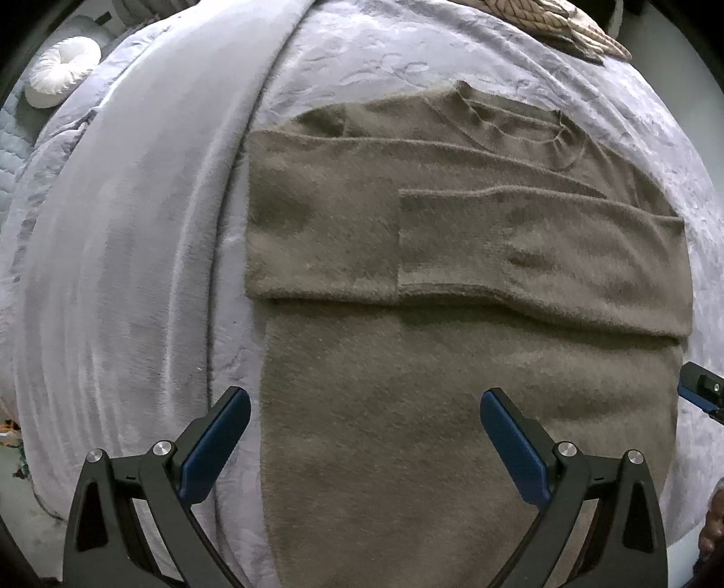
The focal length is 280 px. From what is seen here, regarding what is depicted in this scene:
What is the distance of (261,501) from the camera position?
16.7 centimetres

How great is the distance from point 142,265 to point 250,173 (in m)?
0.125

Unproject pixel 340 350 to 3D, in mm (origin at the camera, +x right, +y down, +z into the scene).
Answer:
(-15, 29, 185)

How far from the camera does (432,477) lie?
162 mm

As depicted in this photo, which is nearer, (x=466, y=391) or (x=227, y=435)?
(x=227, y=435)

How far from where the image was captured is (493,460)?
159 millimetres

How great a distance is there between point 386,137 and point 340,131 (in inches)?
1.67

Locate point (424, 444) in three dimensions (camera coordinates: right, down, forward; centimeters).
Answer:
(4.1, 9.1, 16.7)

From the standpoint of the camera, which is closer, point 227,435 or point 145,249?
point 227,435

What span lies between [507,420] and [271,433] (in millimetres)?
157

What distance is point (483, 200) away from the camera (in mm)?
191

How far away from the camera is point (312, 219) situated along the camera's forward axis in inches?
7.94

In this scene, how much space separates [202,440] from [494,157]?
0.878 ft

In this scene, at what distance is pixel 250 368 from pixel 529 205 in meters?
0.251

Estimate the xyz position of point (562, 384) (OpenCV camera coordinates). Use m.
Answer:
(0.147, 0.057, 0.163)

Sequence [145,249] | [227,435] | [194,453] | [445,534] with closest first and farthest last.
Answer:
[194,453] < [227,435] < [445,534] < [145,249]

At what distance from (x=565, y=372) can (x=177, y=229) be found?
1.086ft

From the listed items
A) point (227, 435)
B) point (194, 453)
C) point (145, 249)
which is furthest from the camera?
point (145, 249)

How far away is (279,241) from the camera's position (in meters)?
0.203

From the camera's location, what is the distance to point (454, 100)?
19.9 cm

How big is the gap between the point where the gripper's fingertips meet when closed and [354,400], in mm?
54

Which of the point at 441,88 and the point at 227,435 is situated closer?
the point at 227,435

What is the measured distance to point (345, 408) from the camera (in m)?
0.177

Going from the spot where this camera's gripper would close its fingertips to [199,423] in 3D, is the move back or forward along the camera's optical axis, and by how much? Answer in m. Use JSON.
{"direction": "back", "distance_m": 0.053}

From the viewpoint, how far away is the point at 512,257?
0.600 ft

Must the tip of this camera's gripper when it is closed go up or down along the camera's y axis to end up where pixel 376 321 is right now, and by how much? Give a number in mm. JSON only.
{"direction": "up", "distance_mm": 25}

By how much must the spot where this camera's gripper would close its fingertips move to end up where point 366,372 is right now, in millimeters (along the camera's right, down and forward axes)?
(3, 8, 50)
